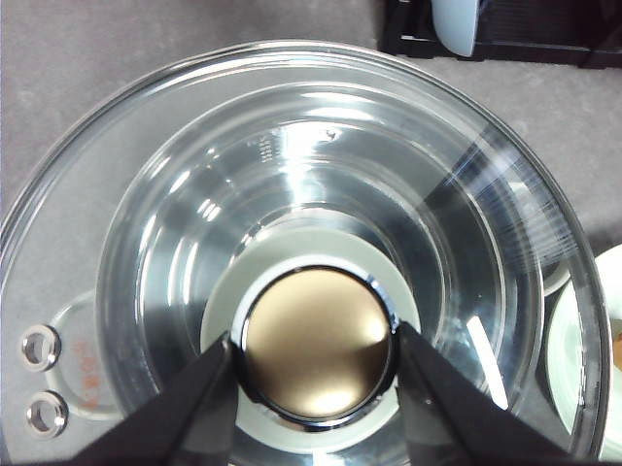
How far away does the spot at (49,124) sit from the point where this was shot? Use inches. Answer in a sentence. The z-distance from the camera to the spot at (49,124) is 15.0 in.
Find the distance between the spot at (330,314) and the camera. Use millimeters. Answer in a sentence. The spot at (330,314) lies at roughly 94 mm from the camera.
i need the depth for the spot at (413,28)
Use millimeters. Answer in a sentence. From where the picture was taken, the spot at (413,28) is about 373 mm away.
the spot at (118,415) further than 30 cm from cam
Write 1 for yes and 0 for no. 0
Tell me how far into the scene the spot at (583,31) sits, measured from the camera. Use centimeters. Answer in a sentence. The estimated depth of the spot at (583,31) from the camera is 40.2 cm.
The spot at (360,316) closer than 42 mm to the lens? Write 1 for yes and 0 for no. 0
